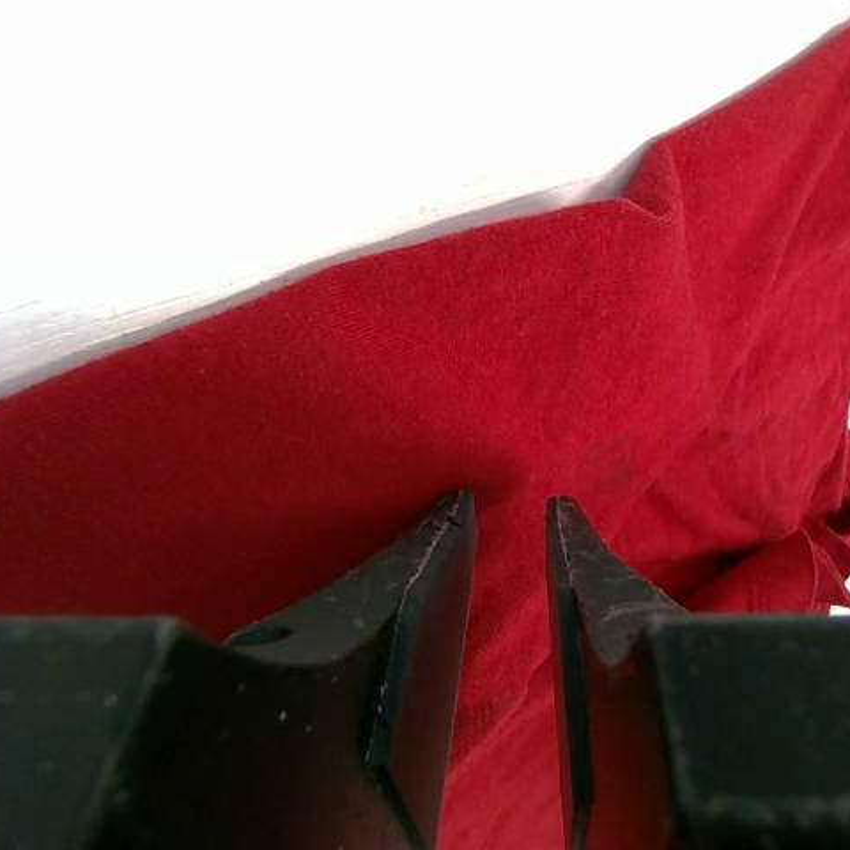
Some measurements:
With sorted(objs, key=lambda o: -o.x), would the red cloth near (640, 353) appear after or before a detection at the image's centre column?
(a) after (b) before
Answer:
(b)
Which way does the red cloth near (640, 353) travel if it's shoved outward, away from the photo's middle, left or right?
(a) right (b) left
Answer:
(a)
